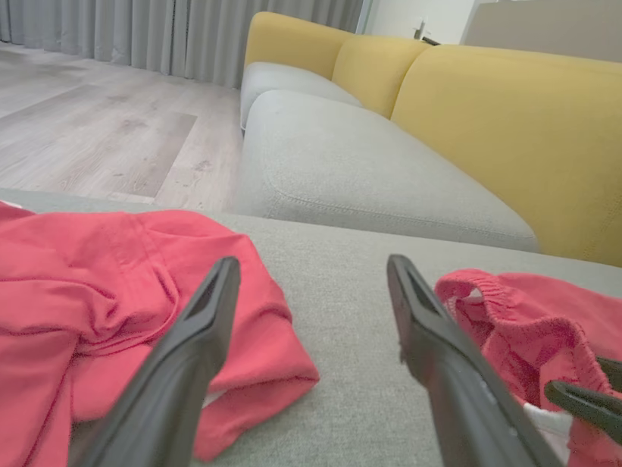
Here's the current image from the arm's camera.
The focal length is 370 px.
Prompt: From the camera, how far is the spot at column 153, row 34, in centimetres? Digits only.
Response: 303.0

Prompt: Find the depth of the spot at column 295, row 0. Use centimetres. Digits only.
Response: 309.7

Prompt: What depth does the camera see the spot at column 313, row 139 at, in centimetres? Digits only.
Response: 79.9

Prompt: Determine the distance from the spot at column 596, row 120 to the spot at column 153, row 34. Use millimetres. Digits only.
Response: 3303

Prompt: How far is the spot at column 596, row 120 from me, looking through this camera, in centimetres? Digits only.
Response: 69.3

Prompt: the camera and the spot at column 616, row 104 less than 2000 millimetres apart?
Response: Yes.

